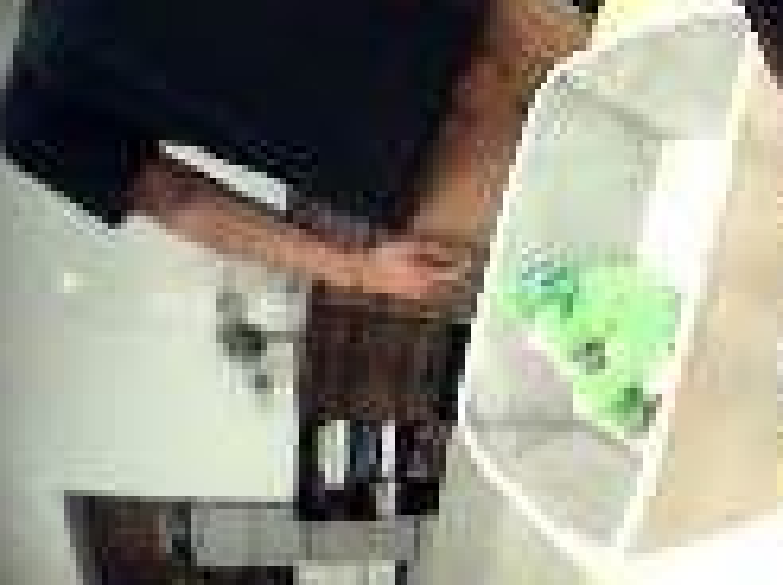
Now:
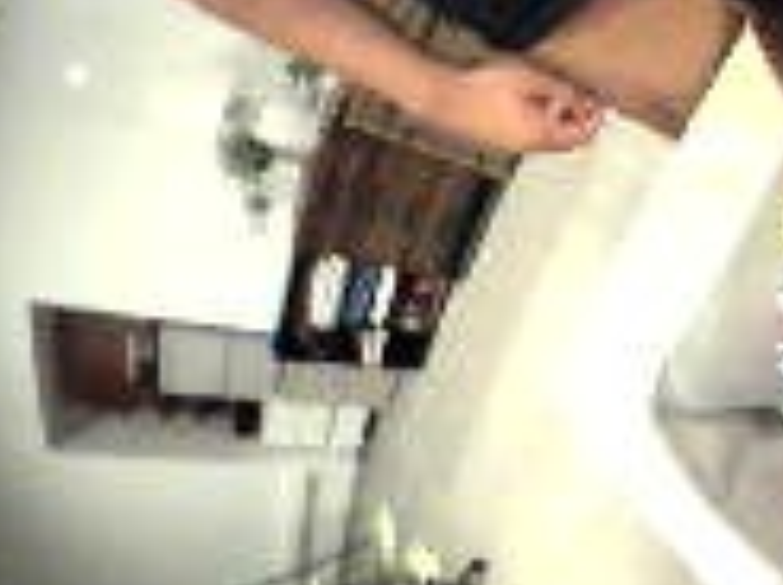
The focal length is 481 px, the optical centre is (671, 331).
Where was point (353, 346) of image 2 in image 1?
[367, 499]
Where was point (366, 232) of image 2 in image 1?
[361, 393]
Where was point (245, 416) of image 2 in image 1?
[280, 583]
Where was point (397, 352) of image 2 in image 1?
[409, 500]
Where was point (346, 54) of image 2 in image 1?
[293, 256]
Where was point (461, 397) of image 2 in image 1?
[479, 532]
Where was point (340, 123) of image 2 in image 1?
[318, 303]
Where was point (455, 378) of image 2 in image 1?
[470, 515]
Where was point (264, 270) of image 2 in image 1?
[274, 441]
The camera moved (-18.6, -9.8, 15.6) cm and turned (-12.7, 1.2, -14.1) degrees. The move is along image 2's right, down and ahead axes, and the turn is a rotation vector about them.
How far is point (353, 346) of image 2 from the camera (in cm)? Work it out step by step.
Match in image 1: (367, 499)
Lens distortion: too large to triangulate
Depth: about 228.7 cm
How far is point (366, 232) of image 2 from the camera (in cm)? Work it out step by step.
Match in image 1: (361, 393)
Lens distortion: too large to triangulate
Depth: about 186.5 cm
